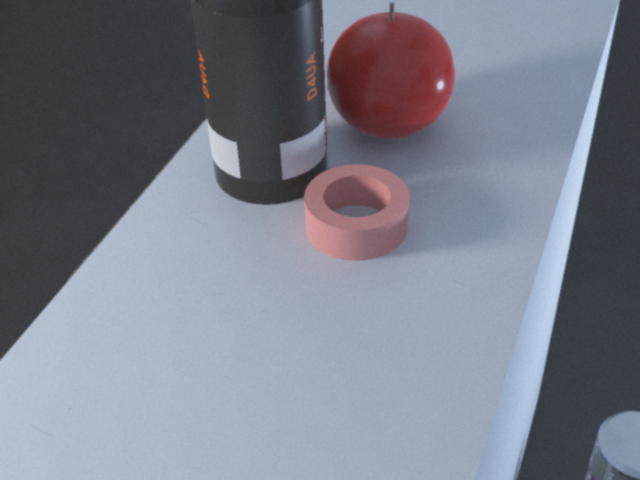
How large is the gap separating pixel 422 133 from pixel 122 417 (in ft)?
0.768

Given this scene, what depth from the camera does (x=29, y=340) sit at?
1.264ft

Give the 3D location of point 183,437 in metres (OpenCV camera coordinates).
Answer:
(-0.053, 0.077, 0.344)

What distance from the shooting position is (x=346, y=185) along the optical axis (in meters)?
0.438

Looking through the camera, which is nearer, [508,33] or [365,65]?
[365,65]

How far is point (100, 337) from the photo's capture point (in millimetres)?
385

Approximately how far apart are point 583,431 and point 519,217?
496 millimetres

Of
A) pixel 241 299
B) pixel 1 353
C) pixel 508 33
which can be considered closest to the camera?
pixel 241 299

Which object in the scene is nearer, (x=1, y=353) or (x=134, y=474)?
(x=134, y=474)

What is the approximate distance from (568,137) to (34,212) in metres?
0.831

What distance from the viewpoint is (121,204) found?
115.2 cm

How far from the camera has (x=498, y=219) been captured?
43.6 cm

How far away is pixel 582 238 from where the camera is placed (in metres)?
1.074

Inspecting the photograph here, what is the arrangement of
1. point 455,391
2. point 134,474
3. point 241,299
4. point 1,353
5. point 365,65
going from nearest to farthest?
point 134,474, point 455,391, point 241,299, point 365,65, point 1,353

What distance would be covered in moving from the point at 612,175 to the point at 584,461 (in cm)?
45.9

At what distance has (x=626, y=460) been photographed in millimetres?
695

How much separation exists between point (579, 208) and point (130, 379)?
85.7 cm

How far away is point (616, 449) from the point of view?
703 millimetres

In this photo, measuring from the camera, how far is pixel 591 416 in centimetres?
87.7

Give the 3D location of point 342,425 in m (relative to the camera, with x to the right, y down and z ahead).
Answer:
(0.009, 0.072, 0.346)

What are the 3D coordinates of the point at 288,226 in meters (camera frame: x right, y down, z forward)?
(-0.015, -0.007, 0.437)

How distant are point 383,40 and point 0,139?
960mm

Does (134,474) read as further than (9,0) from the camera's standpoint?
No
